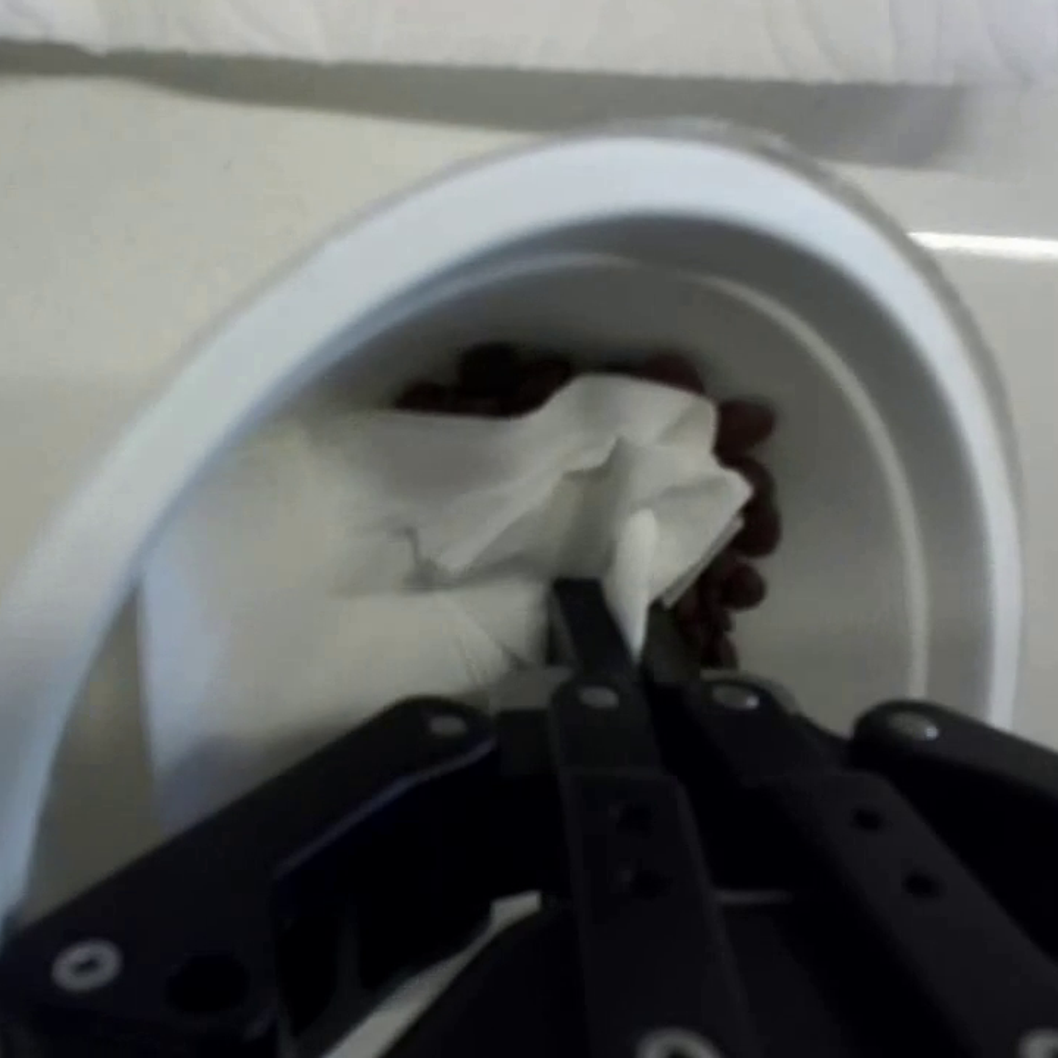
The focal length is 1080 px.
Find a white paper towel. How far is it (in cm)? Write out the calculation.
Location: (366, 553)
Edge pixels: (362, 411), (471, 691)
Span in pixels = sqrt((471 - 362)**2 + (691 - 411)**2) = 300 px
Real span ~ 4.6 cm
Depth = focal length * real span / span in pixels = 1080 * 4.6 / 300 = 16.6 cm
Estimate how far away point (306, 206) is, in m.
0.145
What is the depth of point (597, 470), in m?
0.159
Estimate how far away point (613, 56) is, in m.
0.141
